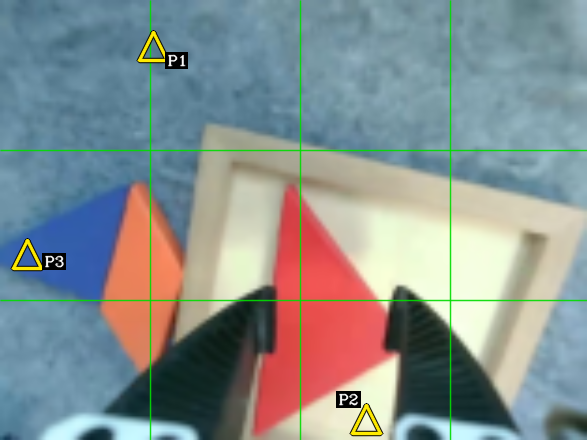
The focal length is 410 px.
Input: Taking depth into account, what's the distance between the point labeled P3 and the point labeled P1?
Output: 85 millimeters
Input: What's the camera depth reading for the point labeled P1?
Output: 133 millimeters
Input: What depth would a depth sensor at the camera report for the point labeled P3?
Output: 147 millimeters
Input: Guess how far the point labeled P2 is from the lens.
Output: 154 millimeters
